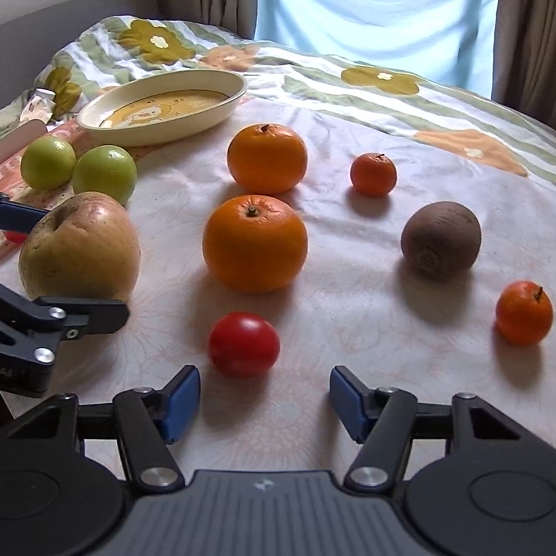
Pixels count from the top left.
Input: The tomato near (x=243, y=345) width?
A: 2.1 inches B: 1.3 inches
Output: B
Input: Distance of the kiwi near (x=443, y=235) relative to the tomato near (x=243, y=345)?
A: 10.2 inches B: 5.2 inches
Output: B
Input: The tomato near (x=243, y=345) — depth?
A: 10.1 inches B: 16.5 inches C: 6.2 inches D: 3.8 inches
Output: C
